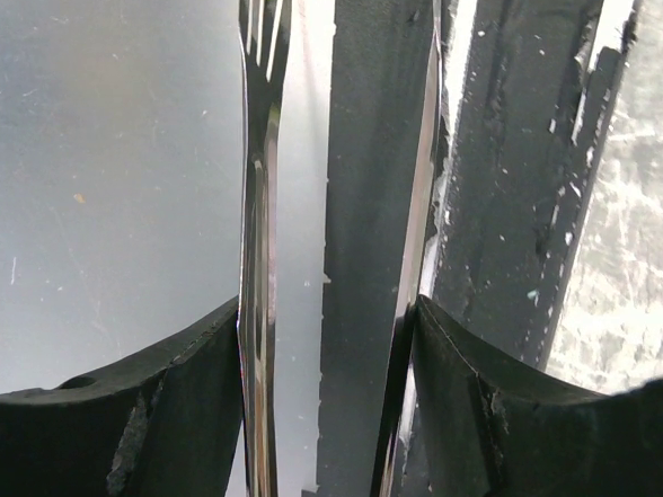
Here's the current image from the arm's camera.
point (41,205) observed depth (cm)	23.9
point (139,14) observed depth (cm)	19.7
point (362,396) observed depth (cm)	24.6
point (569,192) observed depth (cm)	19.5
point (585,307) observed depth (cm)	21.3
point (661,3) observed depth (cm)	16.7
